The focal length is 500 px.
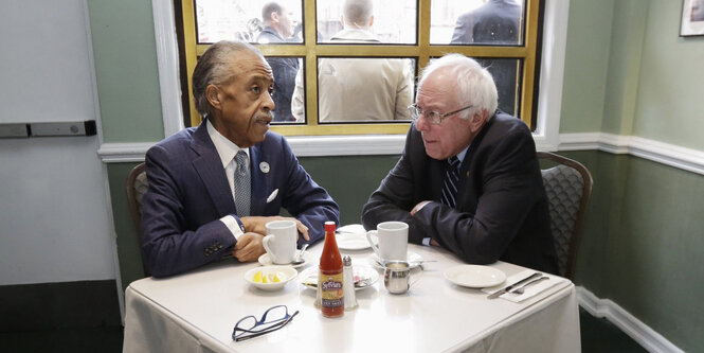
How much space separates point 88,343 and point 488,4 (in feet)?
8.91

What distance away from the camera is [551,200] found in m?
1.87

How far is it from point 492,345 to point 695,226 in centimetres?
156

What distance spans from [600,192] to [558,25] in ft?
3.02

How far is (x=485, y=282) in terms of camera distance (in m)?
1.30

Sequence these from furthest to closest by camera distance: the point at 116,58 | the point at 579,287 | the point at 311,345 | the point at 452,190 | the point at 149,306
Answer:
the point at 579,287 → the point at 116,58 → the point at 452,190 → the point at 149,306 → the point at 311,345

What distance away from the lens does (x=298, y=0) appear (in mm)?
2561

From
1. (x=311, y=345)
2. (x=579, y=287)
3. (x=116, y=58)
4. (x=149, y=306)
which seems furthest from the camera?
(x=579, y=287)

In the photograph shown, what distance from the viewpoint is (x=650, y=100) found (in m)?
2.43

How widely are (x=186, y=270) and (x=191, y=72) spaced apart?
1.38m

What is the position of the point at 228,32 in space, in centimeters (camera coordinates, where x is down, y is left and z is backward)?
(-74, 63, -258)

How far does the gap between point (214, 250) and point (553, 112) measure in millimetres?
2019

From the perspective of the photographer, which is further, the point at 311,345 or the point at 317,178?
the point at 317,178

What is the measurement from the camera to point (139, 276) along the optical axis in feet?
8.64

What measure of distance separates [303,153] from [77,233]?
4.18ft

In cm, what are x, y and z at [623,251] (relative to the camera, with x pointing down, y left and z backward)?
(39, -142, -264)

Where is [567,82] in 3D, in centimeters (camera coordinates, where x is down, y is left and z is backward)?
(-50, -115, -269)

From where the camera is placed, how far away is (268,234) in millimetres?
1431

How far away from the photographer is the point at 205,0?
2.53m

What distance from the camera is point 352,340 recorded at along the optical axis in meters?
1.05

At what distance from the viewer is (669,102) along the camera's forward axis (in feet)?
7.55

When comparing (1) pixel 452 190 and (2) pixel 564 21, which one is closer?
(1) pixel 452 190

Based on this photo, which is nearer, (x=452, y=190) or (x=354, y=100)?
(x=452, y=190)
